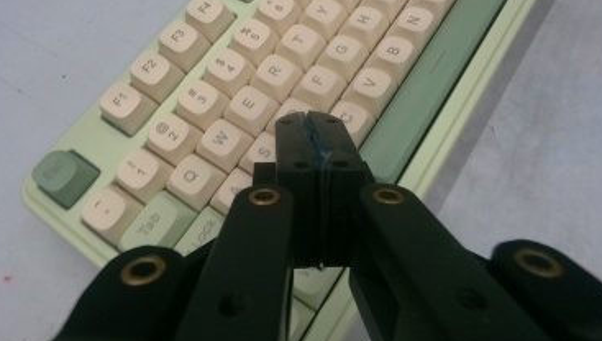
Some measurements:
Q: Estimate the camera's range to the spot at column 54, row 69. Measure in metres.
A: Looks like 0.21 metres.
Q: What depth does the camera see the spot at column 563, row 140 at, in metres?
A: Estimated at 0.16 metres.
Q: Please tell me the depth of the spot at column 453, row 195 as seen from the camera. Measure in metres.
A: 0.15 metres.
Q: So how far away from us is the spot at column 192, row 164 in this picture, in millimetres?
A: That's 137 millimetres.
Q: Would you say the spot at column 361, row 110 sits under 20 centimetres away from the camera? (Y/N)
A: Y.
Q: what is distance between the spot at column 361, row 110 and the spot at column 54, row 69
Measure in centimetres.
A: About 19 centimetres.
